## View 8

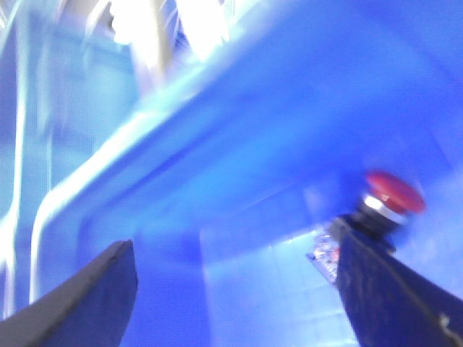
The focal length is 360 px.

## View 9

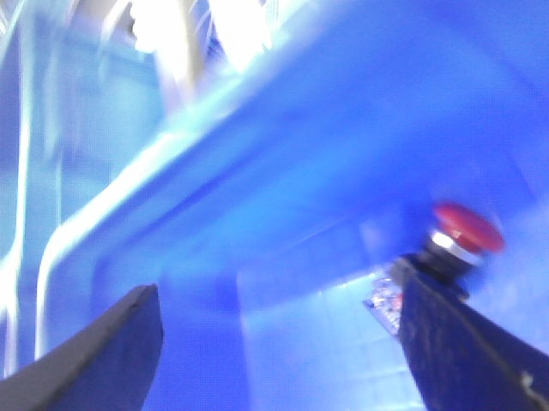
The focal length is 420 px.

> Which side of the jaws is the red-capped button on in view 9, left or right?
right
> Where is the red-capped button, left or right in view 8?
right
